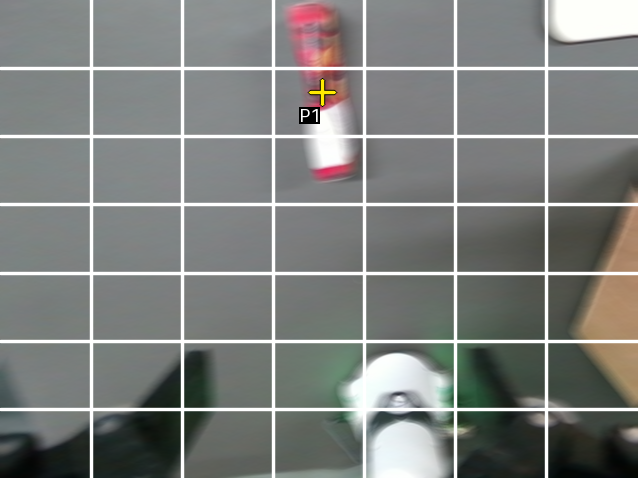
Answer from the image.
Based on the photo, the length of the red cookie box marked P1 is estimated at 0.223 metres.
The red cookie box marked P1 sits 0.544 metres from the camera.
